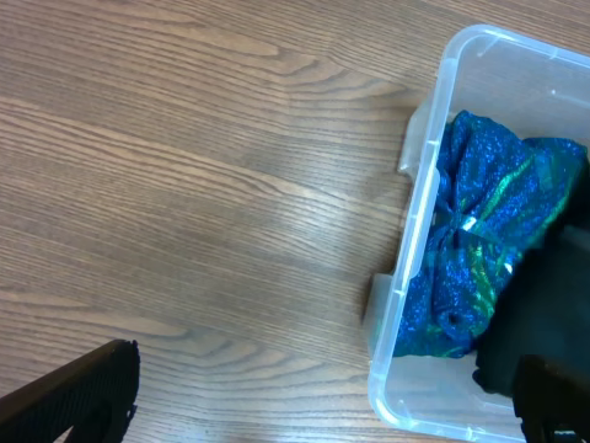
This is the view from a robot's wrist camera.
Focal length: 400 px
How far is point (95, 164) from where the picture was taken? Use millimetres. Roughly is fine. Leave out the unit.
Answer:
387
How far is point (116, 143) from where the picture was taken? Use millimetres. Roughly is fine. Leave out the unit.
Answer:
388
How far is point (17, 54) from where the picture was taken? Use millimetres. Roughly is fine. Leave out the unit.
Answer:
387
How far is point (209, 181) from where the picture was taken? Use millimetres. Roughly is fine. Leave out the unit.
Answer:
388
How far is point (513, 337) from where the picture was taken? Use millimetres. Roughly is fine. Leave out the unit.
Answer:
311
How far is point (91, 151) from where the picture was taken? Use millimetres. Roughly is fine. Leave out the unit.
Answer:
387
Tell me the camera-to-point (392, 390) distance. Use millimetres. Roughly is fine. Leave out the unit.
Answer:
281
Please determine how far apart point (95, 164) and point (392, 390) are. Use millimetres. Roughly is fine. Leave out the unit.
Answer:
327
